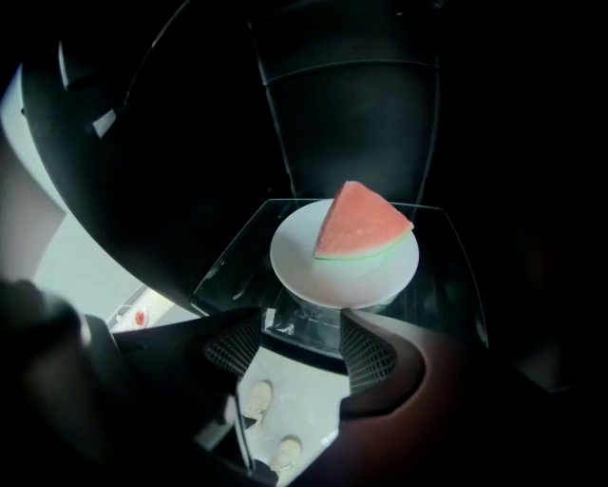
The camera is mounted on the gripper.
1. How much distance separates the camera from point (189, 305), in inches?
About 5.4 in.
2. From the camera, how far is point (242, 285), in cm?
About 20.1 cm.
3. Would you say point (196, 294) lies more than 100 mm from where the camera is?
Yes.
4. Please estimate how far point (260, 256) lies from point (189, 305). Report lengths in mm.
About 125 mm.
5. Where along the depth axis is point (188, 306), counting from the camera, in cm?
About 13.7 cm.
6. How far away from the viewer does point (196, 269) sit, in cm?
About 14.7 cm.
